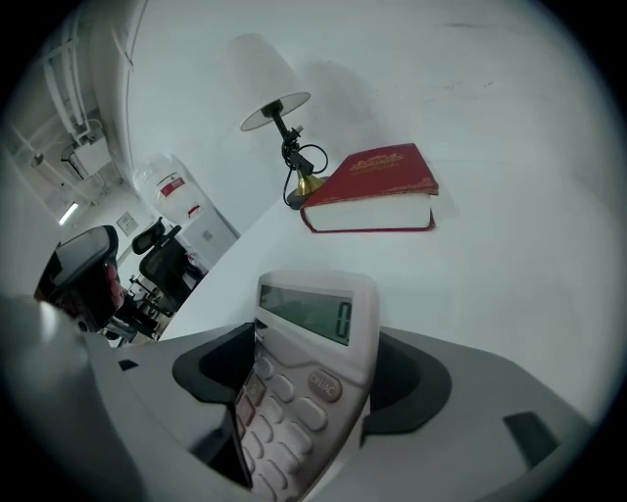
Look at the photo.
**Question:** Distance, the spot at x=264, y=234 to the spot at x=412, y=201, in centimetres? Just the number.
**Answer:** 28.7

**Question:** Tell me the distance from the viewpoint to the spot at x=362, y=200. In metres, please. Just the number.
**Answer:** 0.163

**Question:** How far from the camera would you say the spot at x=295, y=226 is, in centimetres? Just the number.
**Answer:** 28.7

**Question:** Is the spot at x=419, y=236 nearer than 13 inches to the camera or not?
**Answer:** Yes

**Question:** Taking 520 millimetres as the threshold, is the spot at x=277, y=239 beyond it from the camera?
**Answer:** No

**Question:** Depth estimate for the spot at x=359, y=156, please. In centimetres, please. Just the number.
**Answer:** 31.4

